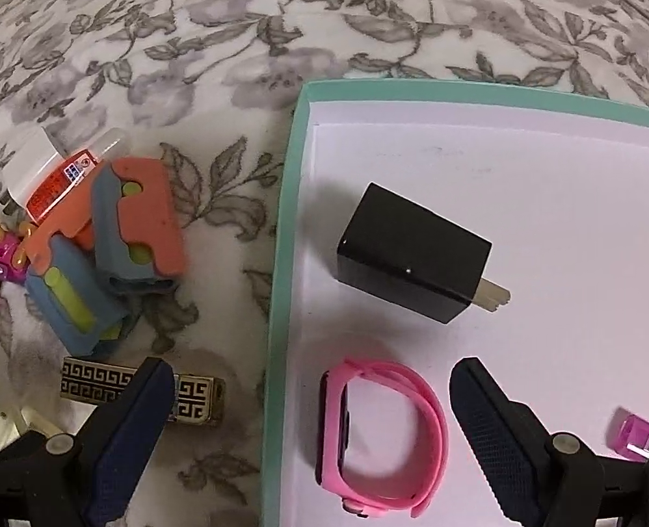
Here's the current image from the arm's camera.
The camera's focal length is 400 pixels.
How far are the green tray at (282, 329) and the black charger at (412, 261) from each other?

Around 53 mm.

Depth reading at the green tray at (282, 329)?

Around 144 mm.

Which one is farther, camera-wise: the pink watch at (380, 449) or point (183, 273)?

Point (183, 273).

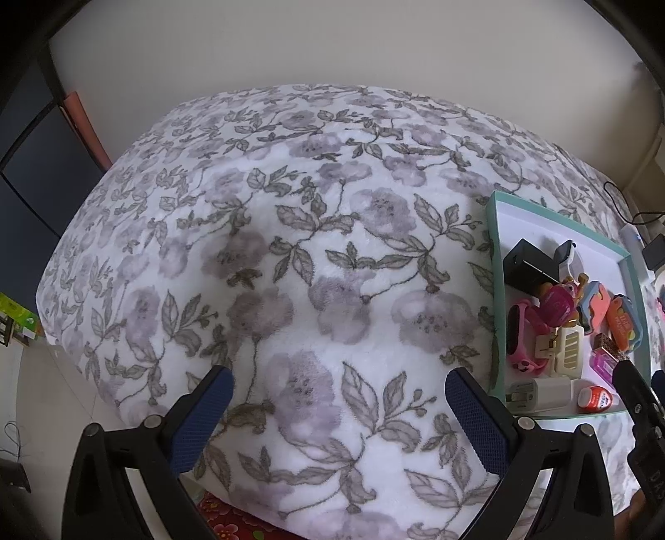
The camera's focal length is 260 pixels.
How far are the tray at (499, 299) and the floral blanket at (291, 249) from each other?

Around 195 mm.

Depth reading at the tray at (499, 299)?

Around 185 mm.

Which one is farther, camera-wise: point (443, 165) or the floral blanket at (291, 249)?

Point (443, 165).

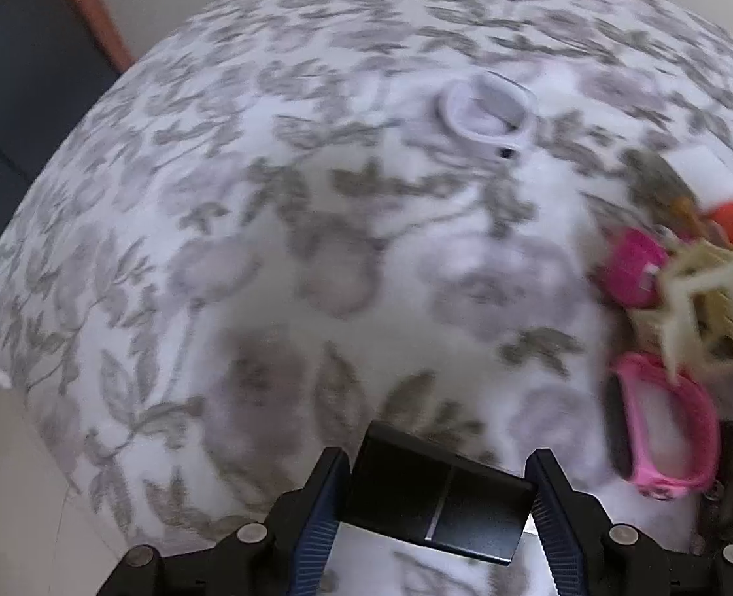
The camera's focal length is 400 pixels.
How far are the flowered bedspread at (295, 256) and the black box at (436, 502) from each other?

Around 143 mm.

Depth reading at the black box at (436, 502)?

Around 94 mm.

Which one is farther, camera-wise: the flowered bedspread at (295, 256) or point (592, 271)?

The flowered bedspread at (295, 256).

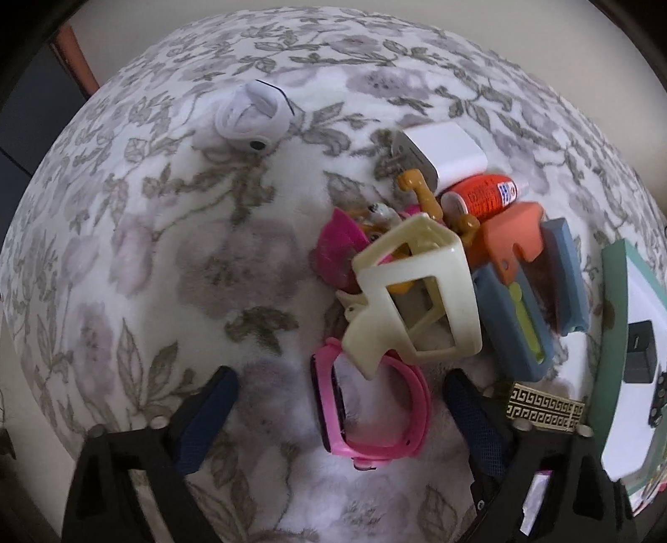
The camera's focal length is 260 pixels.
How far are the pink watch at (376, 418) and the orange tube at (481, 195) from each other?

Around 124 mm.

Depth reading at the white earbud case at (254, 116)?

Around 160 mm.

Which one is farther, camera-wise: point (528, 171) or the pink watch at (376, 418)?

Point (528, 171).

